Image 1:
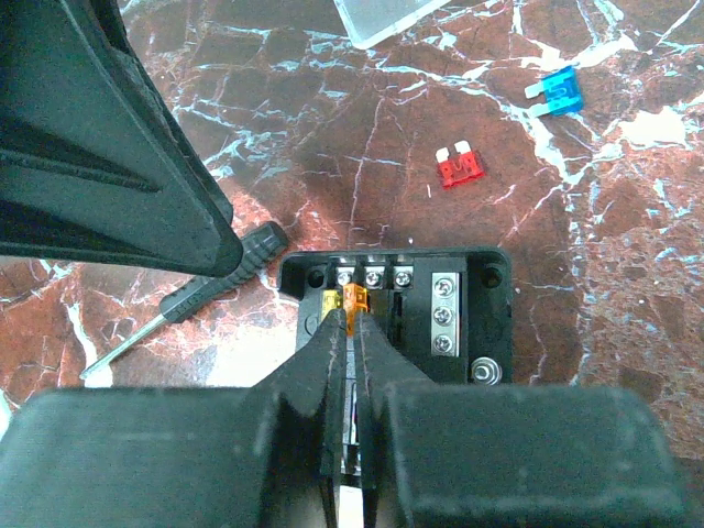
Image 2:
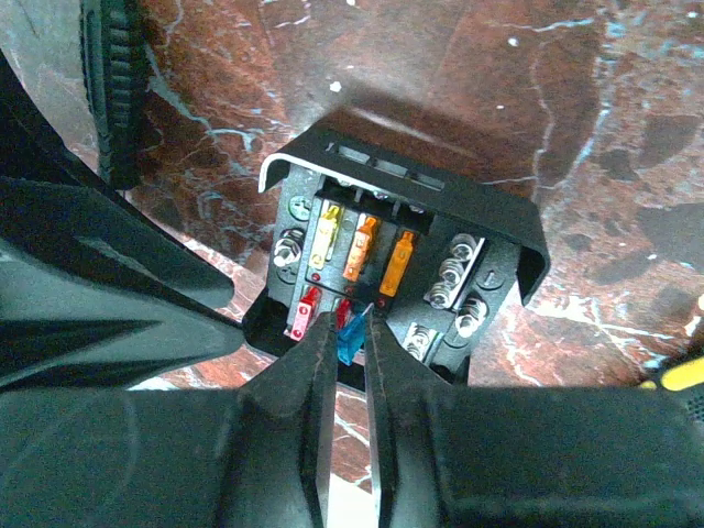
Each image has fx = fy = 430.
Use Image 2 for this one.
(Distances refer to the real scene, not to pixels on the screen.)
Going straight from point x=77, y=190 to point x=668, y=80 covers 17.4 centimeters.
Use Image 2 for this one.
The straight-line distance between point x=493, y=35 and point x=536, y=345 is 11.5 centimeters.
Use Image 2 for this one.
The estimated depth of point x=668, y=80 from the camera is 11.6 centimeters.
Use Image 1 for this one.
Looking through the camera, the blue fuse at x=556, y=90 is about 17.7 centimeters away.
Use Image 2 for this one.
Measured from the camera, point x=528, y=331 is 17.1 centimeters away.
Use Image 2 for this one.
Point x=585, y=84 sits 12.2 centimeters from the camera.
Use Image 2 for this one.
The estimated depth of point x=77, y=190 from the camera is 13.2 centimeters.
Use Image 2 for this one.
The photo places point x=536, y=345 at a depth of 17.3 centimeters.
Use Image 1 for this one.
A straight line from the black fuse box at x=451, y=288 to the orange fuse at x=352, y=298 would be 3.5 centimeters long.
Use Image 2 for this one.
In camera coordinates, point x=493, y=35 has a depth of 12.2 centimeters.
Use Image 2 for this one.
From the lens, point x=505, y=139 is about 13.5 centimeters away.
